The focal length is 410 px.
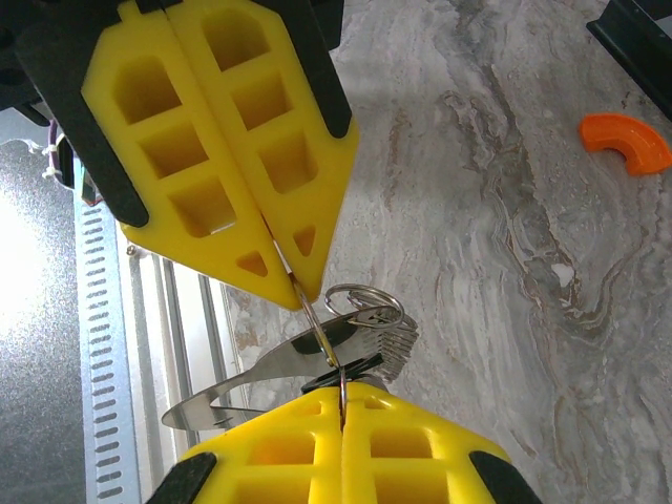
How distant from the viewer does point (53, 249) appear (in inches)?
15.29

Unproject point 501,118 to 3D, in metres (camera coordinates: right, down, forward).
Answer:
(0.172, -0.141, 0.428)

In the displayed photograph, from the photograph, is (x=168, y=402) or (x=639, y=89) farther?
(x=639, y=89)

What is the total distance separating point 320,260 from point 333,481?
43 millimetres

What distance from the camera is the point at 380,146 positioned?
1.375 feet

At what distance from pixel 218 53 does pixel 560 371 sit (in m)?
0.346

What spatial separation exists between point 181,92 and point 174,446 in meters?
0.315

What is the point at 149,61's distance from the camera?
0.075m

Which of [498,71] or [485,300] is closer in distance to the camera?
[485,300]

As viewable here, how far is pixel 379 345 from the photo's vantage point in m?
0.119

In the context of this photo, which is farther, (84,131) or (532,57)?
(532,57)

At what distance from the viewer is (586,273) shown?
0.358 metres

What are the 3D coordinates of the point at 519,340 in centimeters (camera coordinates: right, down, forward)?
(15.0, 7.3, 33.8)

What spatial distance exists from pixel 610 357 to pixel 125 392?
0.397 meters

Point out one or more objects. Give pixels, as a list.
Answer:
- keys (357,365)
- keyring (364,305)

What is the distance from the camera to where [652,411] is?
313mm

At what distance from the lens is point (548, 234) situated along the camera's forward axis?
37.4 centimetres

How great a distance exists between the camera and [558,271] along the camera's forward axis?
0.360m
